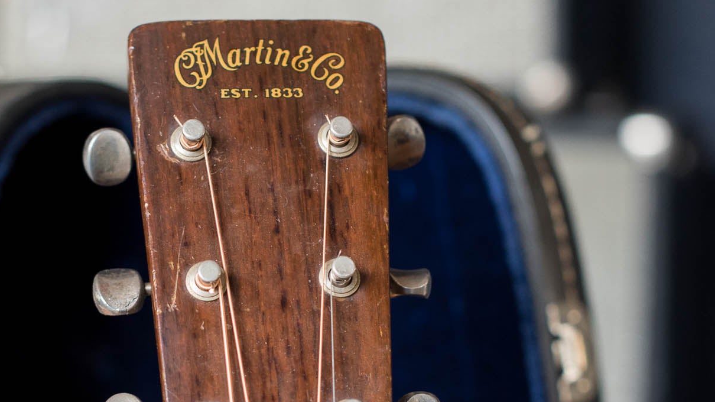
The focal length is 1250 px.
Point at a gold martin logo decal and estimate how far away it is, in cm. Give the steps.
Position in the image: (254, 54)
Opposite edges: (175, 60), (345, 62)
Size in pixels = √((345 − 175)² + (62 − 60)²) = 170 px
Actual size ≈ 4.3 cm
Distance from the camera = focal length × actual size / size in pixels = 1250 × 4.3 / 170 = 31.6 cm
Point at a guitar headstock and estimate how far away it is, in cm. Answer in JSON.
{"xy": [265, 289], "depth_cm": 31.5}
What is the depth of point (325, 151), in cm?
31.5
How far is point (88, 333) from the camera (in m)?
0.44
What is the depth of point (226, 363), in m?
0.31
